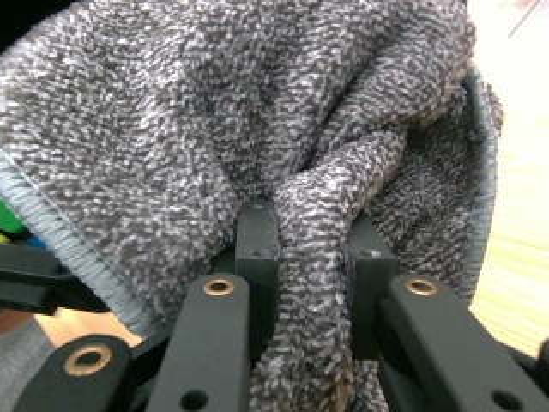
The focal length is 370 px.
shallower of pixel (217, 212) and pixel (494, 124) = Pixel (217, 212).
pixel (419, 387) range from camera = 0.065m.
distance camera to pixel (239, 71) = 0.091m.
closer to viewer pixel (386, 122) vs pixel (239, 299) = Pixel (239, 299).
the cloth located at (247, 136) depth = 0.095m.
pixel (278, 327) z distance from camera = 0.077m.
